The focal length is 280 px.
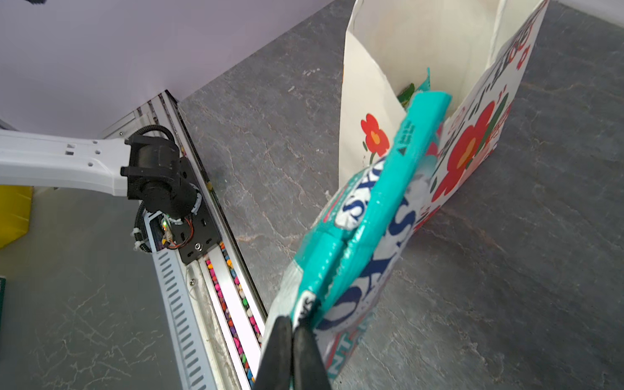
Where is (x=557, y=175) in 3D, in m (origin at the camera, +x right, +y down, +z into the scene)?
(0.328, -0.027, 0.406)

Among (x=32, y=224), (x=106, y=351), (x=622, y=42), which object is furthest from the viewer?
(x=32, y=224)

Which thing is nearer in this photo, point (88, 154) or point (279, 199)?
point (88, 154)

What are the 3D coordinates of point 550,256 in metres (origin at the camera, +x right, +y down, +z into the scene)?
(0.284, 0.066, 0.370)

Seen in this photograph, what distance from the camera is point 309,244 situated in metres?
0.104

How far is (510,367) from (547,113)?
1.110 feet

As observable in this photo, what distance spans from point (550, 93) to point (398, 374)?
1.472ft

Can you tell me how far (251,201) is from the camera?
48.1 centimetres

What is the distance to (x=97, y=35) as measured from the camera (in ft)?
1.622

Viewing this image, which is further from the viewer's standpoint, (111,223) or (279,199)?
(111,223)

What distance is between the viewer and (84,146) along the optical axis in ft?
1.108

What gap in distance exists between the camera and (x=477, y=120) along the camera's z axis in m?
0.259

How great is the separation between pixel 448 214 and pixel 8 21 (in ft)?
2.508

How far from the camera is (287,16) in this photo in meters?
0.678

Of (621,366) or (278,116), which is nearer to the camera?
(621,366)

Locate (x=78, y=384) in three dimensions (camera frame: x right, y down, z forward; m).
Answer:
(-0.339, 0.255, 0.402)

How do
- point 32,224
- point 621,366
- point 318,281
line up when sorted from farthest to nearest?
point 32,224 → point 621,366 → point 318,281

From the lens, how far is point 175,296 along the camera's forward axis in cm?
43.4

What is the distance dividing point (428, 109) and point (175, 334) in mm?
448

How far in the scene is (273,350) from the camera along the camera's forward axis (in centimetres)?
7.7

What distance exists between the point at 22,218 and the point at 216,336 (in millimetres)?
498

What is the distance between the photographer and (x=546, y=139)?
0.429 metres

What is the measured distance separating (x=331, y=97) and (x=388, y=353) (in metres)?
0.403
